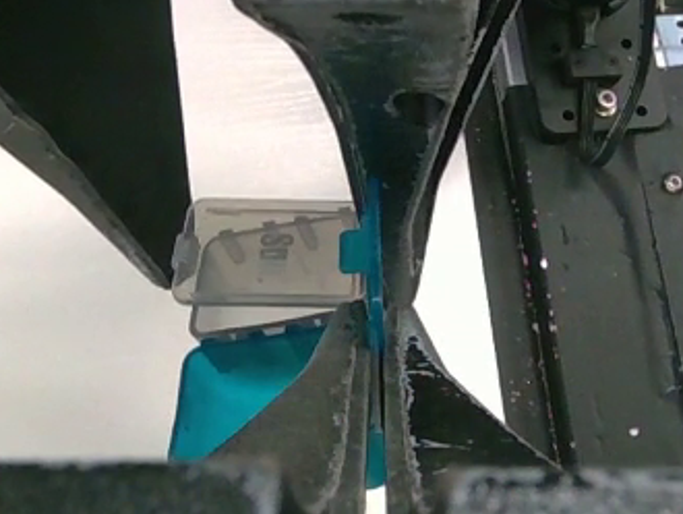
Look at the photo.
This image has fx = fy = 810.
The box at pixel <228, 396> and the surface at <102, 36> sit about 2.9 inches from each other.
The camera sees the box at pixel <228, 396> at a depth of 6.0 inches.
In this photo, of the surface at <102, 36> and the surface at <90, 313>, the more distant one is the surface at <90, 313>.
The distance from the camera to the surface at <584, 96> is 16.3 inches.
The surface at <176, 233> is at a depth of 7.5 inches.
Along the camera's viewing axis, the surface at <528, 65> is 16.7 inches out.
